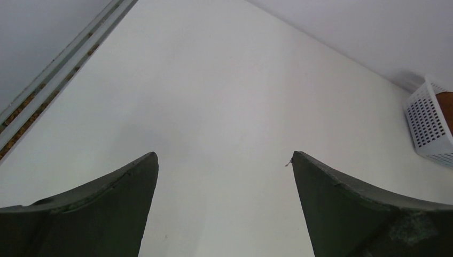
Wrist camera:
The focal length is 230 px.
How far must the end effector move forward until its tips are level with the metal rail at (x=53, y=69)?
About 252 mm along the axis.

Does aligning the hand with the metal rail at (x=53, y=69) involve moving right? True or false?
False.

